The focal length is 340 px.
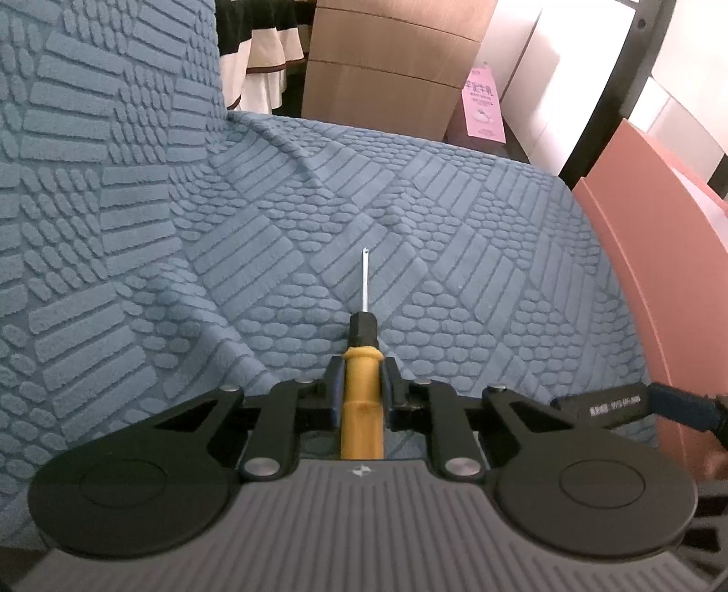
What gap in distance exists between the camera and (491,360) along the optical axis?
194mm

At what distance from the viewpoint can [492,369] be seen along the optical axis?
191 mm

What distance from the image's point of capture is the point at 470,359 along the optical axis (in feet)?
0.631

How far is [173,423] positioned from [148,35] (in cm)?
21.4

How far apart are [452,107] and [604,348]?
811mm

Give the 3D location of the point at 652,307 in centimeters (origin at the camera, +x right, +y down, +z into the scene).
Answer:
(23.8, 1.8, 20.7)

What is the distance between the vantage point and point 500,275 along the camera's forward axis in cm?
23.3

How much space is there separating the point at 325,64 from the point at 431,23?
28.0cm

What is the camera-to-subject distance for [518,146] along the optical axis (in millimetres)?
1087

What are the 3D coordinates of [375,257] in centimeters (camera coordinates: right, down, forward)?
(0.7, -1.8, 22.2)

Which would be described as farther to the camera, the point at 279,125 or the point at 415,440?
the point at 279,125

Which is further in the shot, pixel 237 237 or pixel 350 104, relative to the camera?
pixel 350 104

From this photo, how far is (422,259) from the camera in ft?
0.751

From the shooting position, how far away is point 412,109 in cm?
83.1

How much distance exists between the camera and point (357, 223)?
236mm

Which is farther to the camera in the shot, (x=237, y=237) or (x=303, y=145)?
(x=303, y=145)

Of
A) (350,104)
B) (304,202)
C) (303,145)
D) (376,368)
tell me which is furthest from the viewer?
(350,104)

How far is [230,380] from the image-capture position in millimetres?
158

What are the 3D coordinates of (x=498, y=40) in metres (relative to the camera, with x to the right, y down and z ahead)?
(0.505, -0.924, 0.968)

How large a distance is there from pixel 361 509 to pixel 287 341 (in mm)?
137

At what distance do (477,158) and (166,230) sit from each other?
286mm

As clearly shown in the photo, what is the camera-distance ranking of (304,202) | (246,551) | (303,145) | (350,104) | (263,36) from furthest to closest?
(350,104)
(263,36)
(303,145)
(304,202)
(246,551)

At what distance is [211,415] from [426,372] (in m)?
0.132
